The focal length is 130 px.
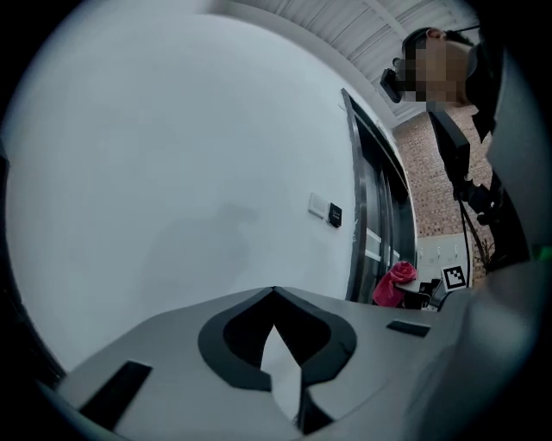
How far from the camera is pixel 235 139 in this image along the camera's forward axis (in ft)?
1.08

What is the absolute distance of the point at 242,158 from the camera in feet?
1.08

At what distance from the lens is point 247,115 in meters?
0.36
